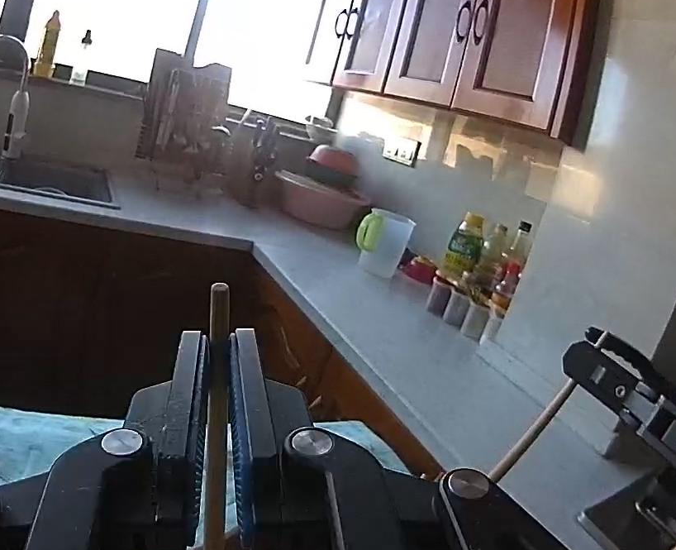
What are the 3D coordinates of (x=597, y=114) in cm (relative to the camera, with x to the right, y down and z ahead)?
(50.9, -27.5, 84.4)

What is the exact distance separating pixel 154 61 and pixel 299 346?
99.3 centimetres

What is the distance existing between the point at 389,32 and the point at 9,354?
4.416 feet

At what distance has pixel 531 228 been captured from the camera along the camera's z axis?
47.48 inches

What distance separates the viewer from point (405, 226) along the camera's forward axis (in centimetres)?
133.9

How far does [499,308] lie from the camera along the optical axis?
3.439ft

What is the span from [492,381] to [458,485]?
903 mm

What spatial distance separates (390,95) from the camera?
51.76 inches

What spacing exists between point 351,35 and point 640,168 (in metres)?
1.03

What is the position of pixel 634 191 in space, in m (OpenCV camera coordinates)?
(0.531, -0.123, 0.781)

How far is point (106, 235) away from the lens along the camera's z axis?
1.10 metres

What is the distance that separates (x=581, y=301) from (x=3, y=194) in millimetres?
1217

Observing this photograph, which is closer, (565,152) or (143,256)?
(565,152)

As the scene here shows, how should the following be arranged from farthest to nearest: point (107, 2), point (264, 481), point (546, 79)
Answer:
point (107, 2)
point (546, 79)
point (264, 481)

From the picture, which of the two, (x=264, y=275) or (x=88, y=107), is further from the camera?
(x=88, y=107)

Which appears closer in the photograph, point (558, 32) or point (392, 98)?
point (558, 32)

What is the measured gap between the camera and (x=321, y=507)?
0.08m

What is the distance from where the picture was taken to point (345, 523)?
0.07 metres

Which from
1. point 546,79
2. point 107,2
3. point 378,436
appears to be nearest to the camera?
point 378,436

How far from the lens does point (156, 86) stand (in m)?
1.37

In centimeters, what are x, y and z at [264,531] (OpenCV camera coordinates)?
(-1.0, 4.2, 7.5)

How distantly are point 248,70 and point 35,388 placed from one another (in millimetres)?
1361

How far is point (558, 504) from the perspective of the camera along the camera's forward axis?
59.7cm
